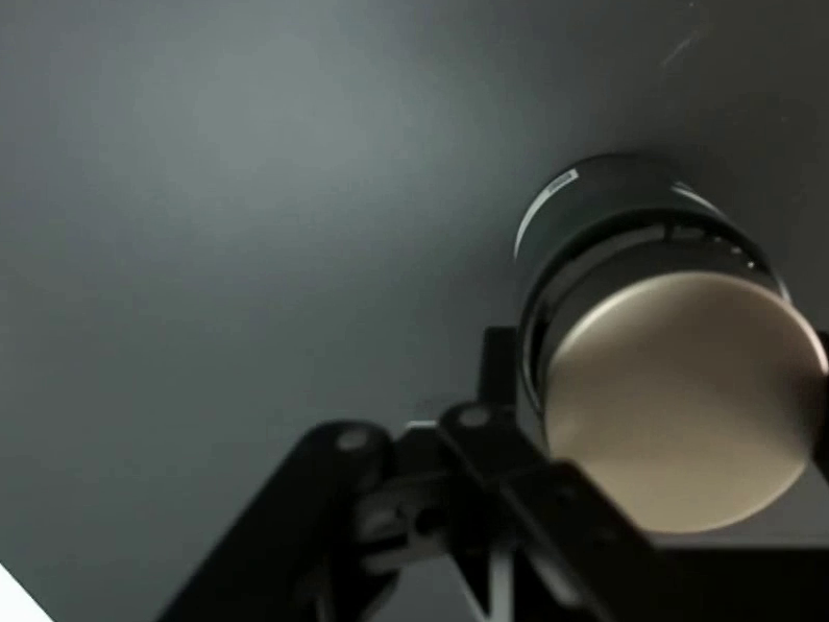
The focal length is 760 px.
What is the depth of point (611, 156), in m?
0.244
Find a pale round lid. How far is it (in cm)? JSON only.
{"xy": [685, 389], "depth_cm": 14.6}
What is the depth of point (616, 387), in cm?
14.6
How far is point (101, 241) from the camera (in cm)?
25.1
